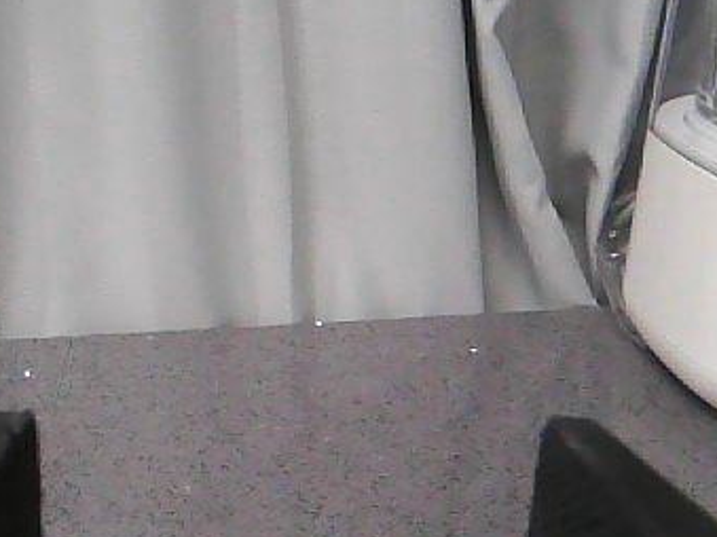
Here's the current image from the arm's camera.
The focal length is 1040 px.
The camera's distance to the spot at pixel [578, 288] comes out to 82.6cm.
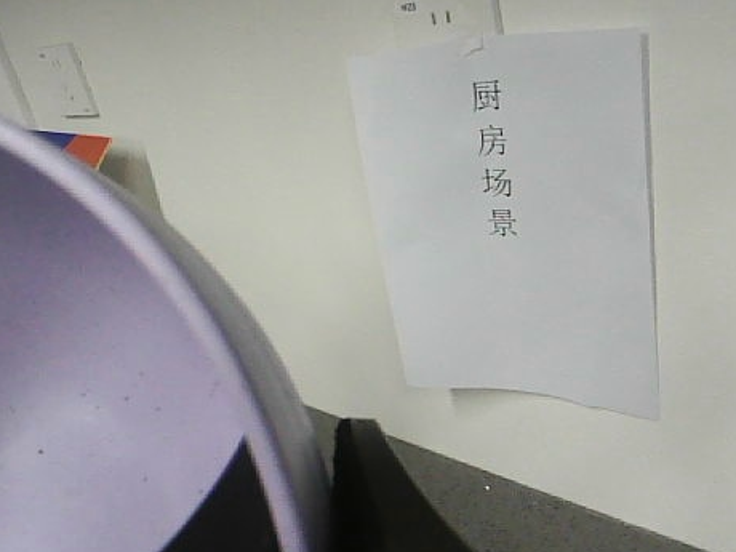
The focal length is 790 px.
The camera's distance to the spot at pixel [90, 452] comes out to 16.0cm.
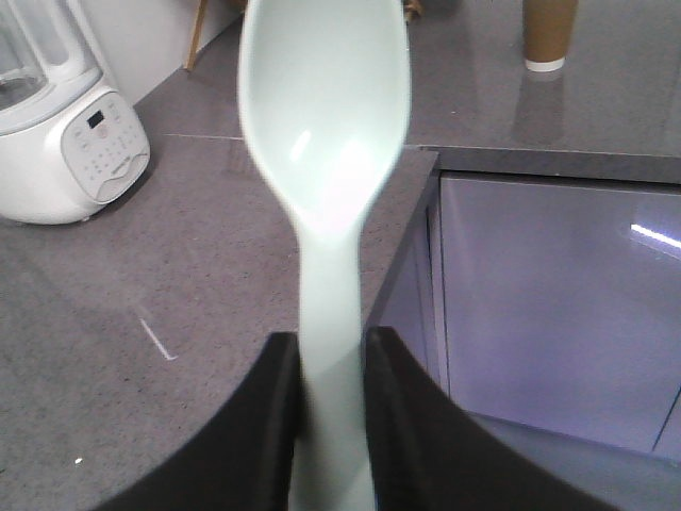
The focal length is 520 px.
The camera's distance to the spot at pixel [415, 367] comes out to 9.4cm.
